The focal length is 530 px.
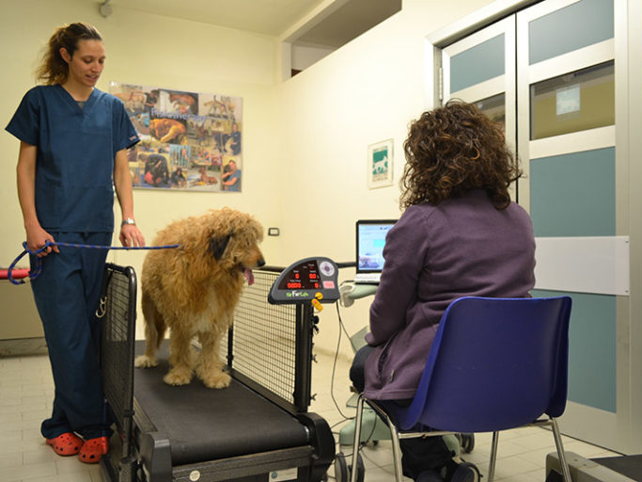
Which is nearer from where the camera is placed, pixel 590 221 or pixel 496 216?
pixel 496 216

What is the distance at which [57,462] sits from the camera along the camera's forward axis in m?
2.29

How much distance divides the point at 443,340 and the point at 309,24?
4770 mm

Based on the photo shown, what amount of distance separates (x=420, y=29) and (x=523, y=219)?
266 cm

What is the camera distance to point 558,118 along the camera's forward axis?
2.88 m

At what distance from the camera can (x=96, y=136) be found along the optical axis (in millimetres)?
2284

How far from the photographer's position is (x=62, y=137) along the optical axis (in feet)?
7.23

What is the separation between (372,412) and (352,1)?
4.11 meters

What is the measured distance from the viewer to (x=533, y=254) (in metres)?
1.52

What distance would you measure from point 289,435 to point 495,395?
0.74 m

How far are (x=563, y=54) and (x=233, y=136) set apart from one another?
143 inches

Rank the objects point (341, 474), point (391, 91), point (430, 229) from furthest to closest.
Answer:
point (391, 91), point (341, 474), point (430, 229)

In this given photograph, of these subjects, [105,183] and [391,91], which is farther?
[391,91]

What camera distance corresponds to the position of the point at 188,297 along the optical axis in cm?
218

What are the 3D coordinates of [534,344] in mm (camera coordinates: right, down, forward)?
(556, 268, 1389)

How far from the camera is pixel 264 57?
5.94 metres

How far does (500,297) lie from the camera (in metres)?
1.38

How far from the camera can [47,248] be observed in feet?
6.98

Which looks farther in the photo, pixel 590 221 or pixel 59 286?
pixel 590 221

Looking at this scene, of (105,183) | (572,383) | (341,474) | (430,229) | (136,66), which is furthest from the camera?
(136,66)

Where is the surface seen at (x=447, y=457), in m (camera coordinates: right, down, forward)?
(0.44, 0.74, 1.83)

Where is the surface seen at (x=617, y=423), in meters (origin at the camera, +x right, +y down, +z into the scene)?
(1.40, 0.86, 2.53)

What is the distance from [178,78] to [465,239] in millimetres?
4749
